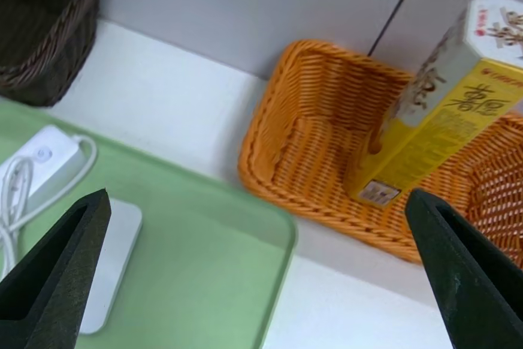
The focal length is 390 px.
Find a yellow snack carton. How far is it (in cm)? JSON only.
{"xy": [492, 60], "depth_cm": 23.4}
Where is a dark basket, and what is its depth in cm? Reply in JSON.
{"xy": [11, 45], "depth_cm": 47.1}
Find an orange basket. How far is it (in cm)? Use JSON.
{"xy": [332, 90], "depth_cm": 44.8}
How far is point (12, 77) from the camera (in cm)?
35.0
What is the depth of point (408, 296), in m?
0.414
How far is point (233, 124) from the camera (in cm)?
47.5
